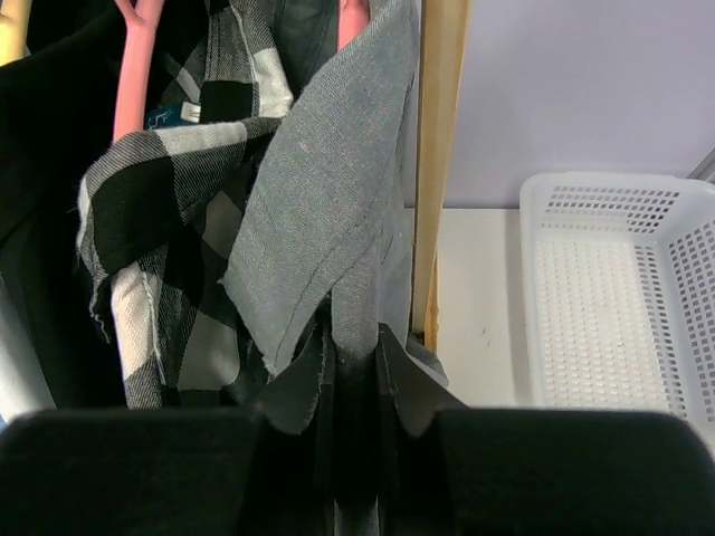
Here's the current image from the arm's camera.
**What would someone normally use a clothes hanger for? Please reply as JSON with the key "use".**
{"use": "hanging up clothes"}

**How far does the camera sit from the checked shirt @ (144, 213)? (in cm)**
15.6 cm

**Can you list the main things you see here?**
Clothes, hangers, a wooden post, a plastic basket, gripper fingers

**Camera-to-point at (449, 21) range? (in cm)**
15.3 cm

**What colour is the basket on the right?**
White

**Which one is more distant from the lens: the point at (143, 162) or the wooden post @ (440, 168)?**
The wooden post @ (440, 168)

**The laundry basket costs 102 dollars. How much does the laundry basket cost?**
The laundry basket costs 102 dollars.

